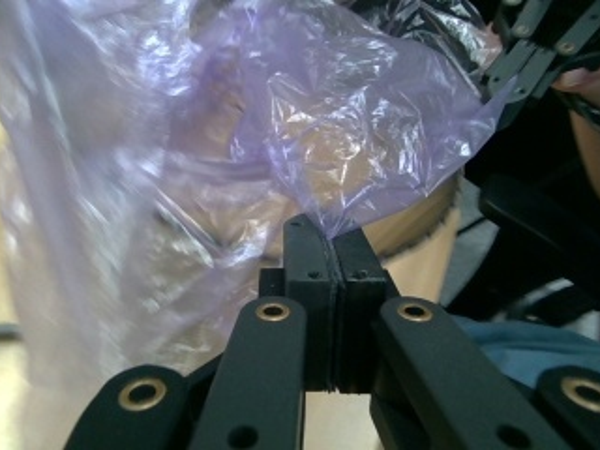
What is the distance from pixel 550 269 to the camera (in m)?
0.53

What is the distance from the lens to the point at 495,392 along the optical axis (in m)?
0.05

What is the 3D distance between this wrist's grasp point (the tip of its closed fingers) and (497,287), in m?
0.54

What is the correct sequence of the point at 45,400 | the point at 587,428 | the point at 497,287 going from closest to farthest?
the point at 587,428 → the point at 45,400 → the point at 497,287

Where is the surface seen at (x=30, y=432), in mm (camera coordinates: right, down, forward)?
(-192, 148, 280)

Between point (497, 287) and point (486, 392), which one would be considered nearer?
point (486, 392)

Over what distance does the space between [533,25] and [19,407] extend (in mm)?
411

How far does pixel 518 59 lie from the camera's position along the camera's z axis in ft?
0.68

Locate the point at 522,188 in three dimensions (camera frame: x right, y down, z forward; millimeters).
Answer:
(294, -48, 550)

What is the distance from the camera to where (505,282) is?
0.57 metres

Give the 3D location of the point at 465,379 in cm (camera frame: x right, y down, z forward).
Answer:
(2.3, 2.1, 5.7)

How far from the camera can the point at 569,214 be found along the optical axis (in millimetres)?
553

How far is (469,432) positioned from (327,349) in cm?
3.7

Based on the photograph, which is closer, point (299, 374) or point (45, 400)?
point (299, 374)

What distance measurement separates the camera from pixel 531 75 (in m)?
0.21

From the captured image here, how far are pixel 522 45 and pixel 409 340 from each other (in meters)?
0.20

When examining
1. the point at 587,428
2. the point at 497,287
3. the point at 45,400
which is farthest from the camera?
the point at 497,287

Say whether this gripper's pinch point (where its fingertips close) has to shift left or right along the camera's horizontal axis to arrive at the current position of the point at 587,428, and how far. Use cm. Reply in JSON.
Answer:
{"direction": "right", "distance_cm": 2.9}

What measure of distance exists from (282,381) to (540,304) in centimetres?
62.0

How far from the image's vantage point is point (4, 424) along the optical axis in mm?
277

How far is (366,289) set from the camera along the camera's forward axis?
80 millimetres

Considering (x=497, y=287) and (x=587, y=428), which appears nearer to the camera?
(x=587, y=428)

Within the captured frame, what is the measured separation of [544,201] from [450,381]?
580mm

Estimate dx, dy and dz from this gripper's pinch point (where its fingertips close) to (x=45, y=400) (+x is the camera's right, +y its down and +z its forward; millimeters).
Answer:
(-193, 122, 177)

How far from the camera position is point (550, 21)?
0.23 m

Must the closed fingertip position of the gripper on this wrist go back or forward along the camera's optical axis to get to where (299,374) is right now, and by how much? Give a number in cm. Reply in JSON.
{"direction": "back", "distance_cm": 5.6}
